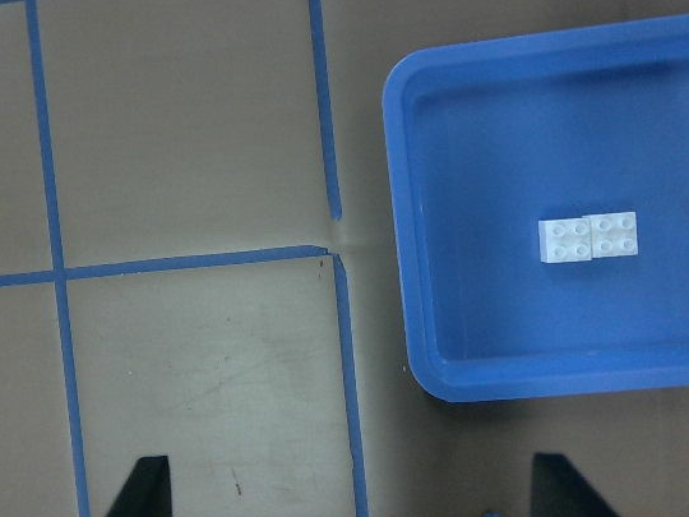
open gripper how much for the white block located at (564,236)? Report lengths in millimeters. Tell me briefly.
About 35 mm across.
